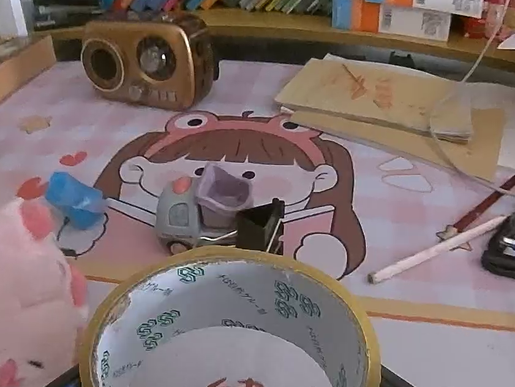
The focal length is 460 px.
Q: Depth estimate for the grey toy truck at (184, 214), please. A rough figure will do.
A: It's about 26 cm away.
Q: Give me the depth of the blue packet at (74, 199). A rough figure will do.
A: The blue packet at (74, 199) sits about 29 cm away.
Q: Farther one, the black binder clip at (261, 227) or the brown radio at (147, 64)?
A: It would be the brown radio.
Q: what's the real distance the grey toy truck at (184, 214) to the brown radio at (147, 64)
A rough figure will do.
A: 21 cm
